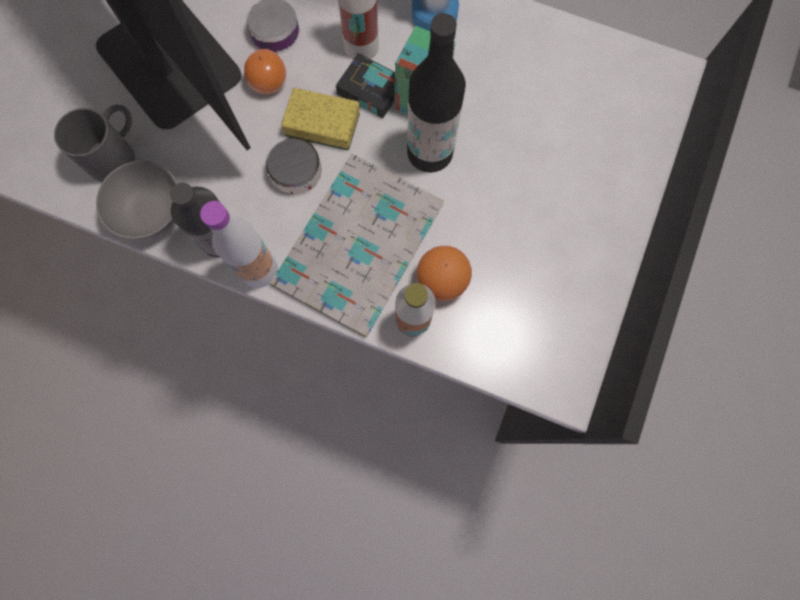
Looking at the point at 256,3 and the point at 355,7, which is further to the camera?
the point at 256,3

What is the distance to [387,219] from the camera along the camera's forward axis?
921 millimetres

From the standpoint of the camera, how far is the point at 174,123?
965 mm

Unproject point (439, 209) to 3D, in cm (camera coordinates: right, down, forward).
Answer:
(6.3, -14.4, 93.8)

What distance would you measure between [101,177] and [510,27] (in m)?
0.723

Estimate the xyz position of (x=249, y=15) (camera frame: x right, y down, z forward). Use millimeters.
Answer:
(-251, -475, 984)

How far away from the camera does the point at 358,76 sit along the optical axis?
96.5cm

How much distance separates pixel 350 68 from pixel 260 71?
14.5 cm

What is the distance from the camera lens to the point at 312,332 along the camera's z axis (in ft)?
5.667

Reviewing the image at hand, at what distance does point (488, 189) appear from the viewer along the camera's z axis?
94.8 cm

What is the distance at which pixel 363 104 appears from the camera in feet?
3.177

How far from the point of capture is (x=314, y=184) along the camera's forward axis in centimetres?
93.9

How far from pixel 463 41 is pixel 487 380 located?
0.580 m

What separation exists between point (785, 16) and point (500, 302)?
1.842 meters

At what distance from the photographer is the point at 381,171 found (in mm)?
940

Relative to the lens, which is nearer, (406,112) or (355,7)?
(355,7)

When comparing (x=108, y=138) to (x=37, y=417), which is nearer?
(x=108, y=138)

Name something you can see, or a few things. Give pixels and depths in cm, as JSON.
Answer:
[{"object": "sponge", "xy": [320, 118], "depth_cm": 93.9}, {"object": "bowl", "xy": [136, 200], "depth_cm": 93.8}]
